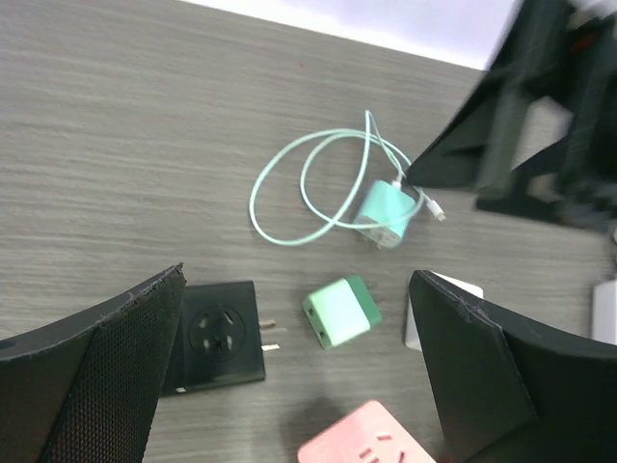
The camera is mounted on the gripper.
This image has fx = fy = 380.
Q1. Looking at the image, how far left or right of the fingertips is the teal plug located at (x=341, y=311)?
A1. Right by 2.7 cm

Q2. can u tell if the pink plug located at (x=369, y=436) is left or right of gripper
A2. Right

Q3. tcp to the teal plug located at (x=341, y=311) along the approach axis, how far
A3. Around 4.9 cm

